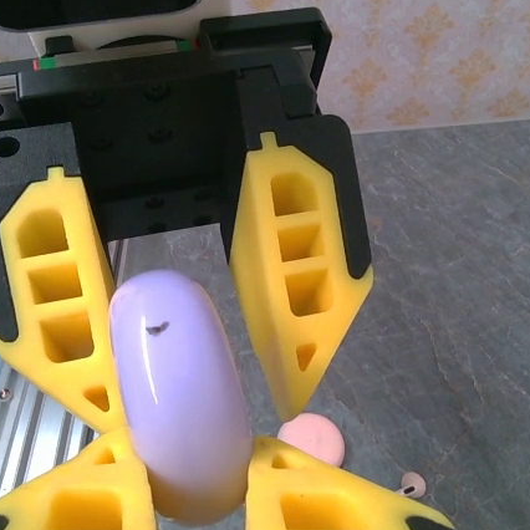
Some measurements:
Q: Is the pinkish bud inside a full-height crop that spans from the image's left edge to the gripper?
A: no
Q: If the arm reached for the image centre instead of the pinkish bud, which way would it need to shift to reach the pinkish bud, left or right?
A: right
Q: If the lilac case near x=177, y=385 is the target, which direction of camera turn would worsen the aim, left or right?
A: right
